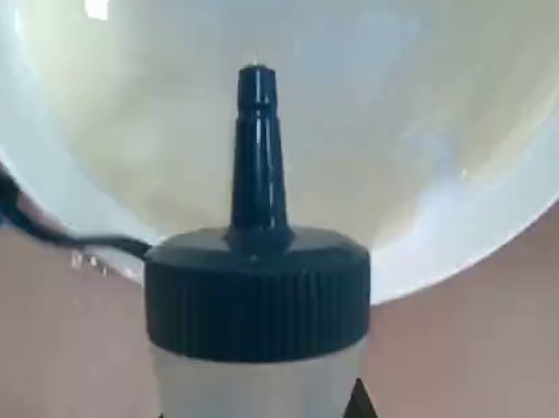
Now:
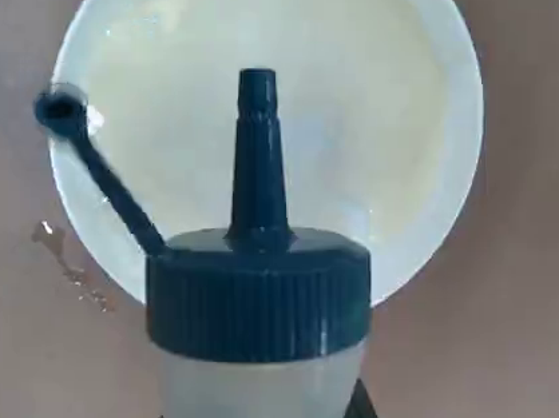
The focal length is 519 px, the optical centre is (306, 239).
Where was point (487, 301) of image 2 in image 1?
out of view
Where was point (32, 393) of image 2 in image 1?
[34, 357]
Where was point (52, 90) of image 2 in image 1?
moved
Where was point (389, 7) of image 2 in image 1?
out of view
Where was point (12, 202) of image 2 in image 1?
out of view
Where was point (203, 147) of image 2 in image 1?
[210, 61]
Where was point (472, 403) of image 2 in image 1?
[557, 350]
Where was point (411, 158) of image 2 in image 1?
[535, 66]
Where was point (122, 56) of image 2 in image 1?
out of view
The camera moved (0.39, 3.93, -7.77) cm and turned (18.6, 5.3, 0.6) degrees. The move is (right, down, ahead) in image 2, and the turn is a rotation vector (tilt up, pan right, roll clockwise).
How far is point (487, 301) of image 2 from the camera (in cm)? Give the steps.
Same point in image 1: out of view, so can't triangulate
Estimated depth ≈ 30.3 cm
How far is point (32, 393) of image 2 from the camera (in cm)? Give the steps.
Same point in image 1: (34, 357)
Lens distortion: small
With the camera's turn undone = (34, 357) rotated by (-18.6, -5.3, -0.6) degrees = (-76, 575)
Parallax in y = 575 − 393 = 182 px
Pixels from centre = 575 − 239 = 336 px
Depth = (focal length × move down − pixels from centre × move ahead) / parallax = (519 × 3.93 − 336 × (-7.77)) / 182 = (2039.67 − (-2610.72)) / 182 = 4650.39 / 182 = 25.6 cm
